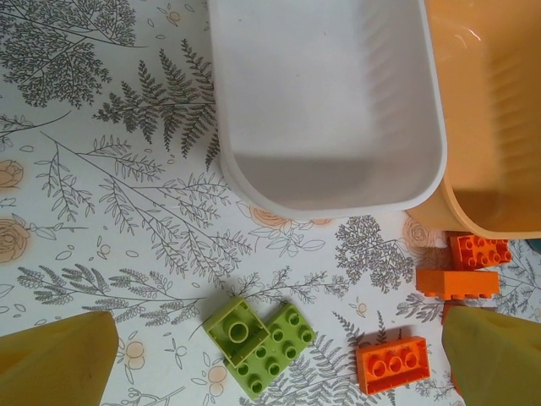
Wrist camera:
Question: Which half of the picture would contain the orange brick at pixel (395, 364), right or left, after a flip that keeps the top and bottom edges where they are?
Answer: left

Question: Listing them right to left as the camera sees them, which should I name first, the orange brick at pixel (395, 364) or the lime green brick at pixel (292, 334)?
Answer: the orange brick

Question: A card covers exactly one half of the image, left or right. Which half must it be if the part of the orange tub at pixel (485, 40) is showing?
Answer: left

